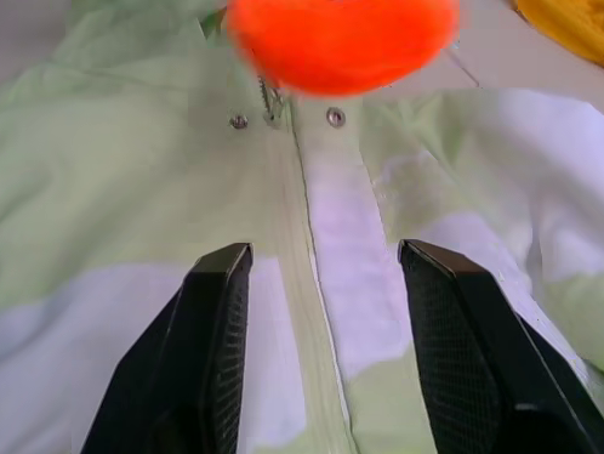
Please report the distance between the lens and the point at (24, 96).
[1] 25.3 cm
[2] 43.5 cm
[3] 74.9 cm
1
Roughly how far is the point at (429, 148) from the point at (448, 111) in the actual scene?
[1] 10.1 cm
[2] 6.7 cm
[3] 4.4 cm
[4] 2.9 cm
4
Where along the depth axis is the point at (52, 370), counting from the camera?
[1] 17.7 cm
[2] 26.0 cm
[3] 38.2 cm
1
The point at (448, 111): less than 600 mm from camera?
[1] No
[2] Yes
2
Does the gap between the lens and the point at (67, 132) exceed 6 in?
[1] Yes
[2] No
1
